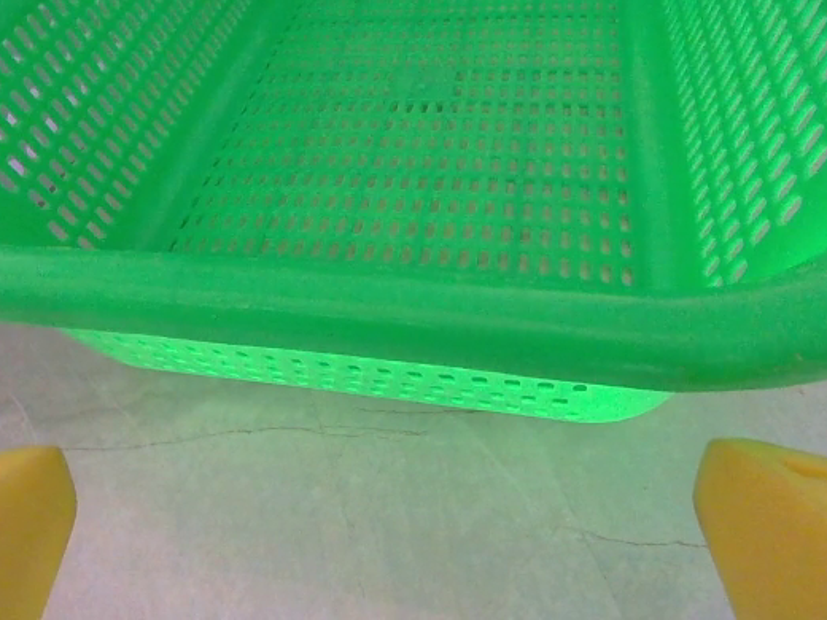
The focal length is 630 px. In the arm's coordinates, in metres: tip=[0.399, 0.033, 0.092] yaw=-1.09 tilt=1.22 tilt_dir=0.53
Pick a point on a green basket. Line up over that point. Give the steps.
Green basket: pixel (501, 134)
Where the gripper would land: (426, 611)
Error right in the image ≈ 0.040 m
Error up in the image ≈ 0.166 m
Image right, in the arm's axes = (cos(yaw), sin(yaw)) = (cos(-1.09), sin(-1.09)) = (0.462, -0.887)
Image up, in the arm's axes = (-sin(yaw), cos(yaw)) = (0.887, 0.462)
Move = error right × image right + error up × image up = 0.040 × (0.462, -0.887) + 0.166 × (0.887, 0.462) = (0.166, 0.041) m
Target = tip + move = (0.399, 0.033) + (0.166, 0.041) = (0.565, 0.074) m
Distance to move = √(0.166² + 0.041²) = 0.171 m
Lined up before the move (within 0.02 m)? 0.171 ≥ 0.02, so no
